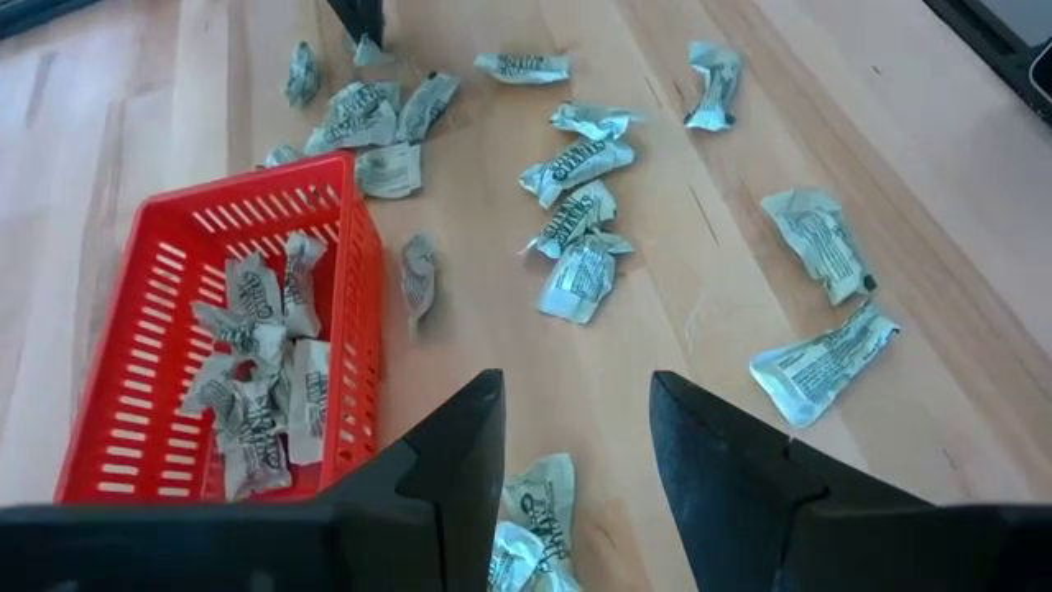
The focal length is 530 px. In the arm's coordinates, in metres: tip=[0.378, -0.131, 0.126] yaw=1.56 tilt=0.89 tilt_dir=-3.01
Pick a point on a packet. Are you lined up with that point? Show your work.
Packet: pixel (535, 527)
Spot straight below the gripper: (612, 497)
Gap right in the picture ≈ -0.030 m
Gap up in the picture ≈ -0.010 m
Picture right, in the arm's axes = (cos(yaw), sin(yaw)) = (cos(1.56), sin(1.56)) = (0.011, 1.000)
Picture up, in the arm's axes = (-sin(yaw), cos(yaw)) = (-1.000, 0.011)
Move = gap right * picture right + gap up * picture up = -0.030 * (0.011, 1.000) + (-0.010) * (-1.000, 0.011) = (0.010, -0.030) m
New position = tip + move = (0.378, -0.131) + (0.010, -0.030) = (0.388, -0.161) m
Distance to move = sqrt(0.010^2 + (-0.030)^2) = 0.032 m
Lined up (within 0.02 m)? 0.032 >= 0.02, so no
